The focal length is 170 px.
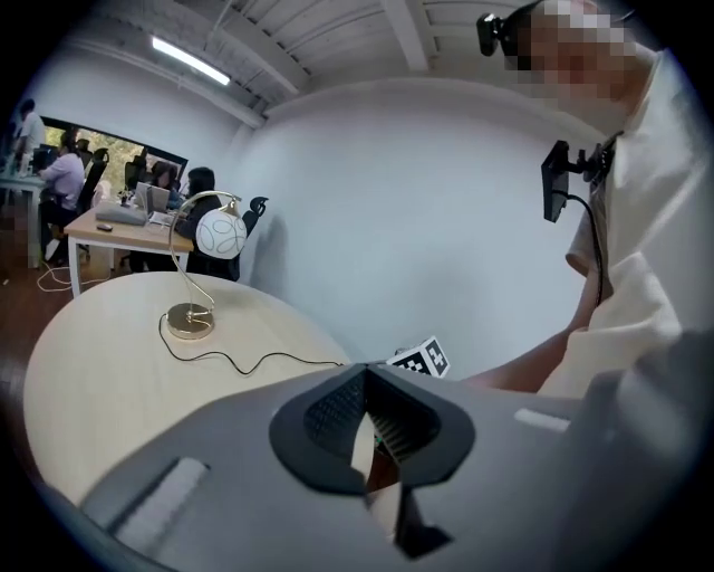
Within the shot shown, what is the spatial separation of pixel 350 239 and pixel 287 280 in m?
0.635

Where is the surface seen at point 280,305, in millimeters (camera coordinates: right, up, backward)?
(-374, -107, -754)

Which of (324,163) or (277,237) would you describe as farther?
(277,237)

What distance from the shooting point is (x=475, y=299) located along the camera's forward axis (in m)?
0.724

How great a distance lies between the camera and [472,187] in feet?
2.429

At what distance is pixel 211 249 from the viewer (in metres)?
0.319

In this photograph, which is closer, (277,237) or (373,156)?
(373,156)

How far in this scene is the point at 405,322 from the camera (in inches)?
34.38

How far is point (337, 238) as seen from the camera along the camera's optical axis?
1100mm

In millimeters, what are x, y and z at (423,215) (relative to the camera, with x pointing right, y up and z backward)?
(351, 375, -860)

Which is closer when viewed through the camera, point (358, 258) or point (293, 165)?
point (358, 258)

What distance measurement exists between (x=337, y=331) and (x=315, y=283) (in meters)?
0.368

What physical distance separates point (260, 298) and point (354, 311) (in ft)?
1.740

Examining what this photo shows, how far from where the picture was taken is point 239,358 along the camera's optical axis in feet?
1.268

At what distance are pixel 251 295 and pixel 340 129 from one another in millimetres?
1518

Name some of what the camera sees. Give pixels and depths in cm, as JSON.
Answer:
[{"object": "lamp", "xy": [220, 234], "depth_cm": 31.9}]

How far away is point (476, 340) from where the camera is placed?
0.708m

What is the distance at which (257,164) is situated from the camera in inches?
69.36
